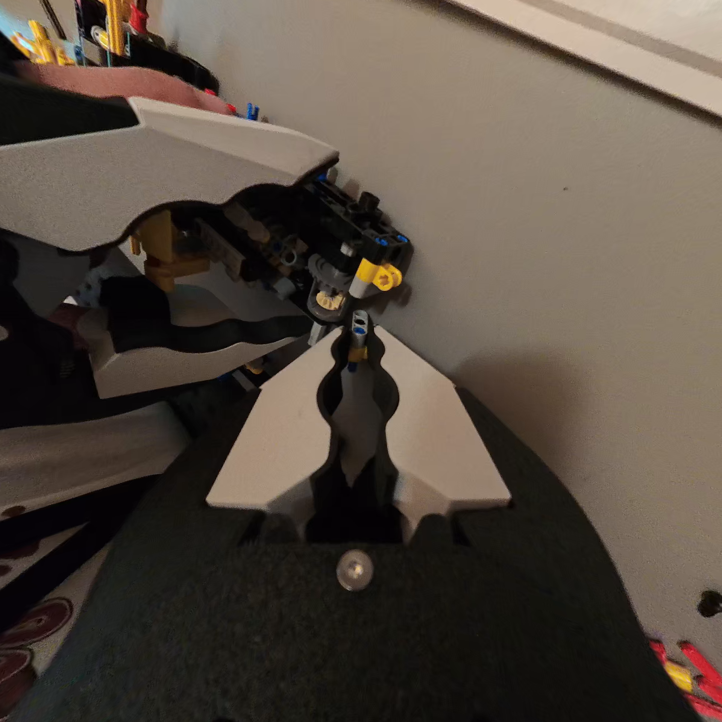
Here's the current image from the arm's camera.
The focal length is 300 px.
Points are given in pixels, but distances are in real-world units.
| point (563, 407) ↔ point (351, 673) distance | 11.3 centimeters |
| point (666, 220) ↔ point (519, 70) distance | 6.1 centimeters |
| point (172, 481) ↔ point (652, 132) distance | 14.9 centimeters |
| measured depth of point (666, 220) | 8.4 centimeters |
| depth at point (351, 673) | 4.0 centimeters |
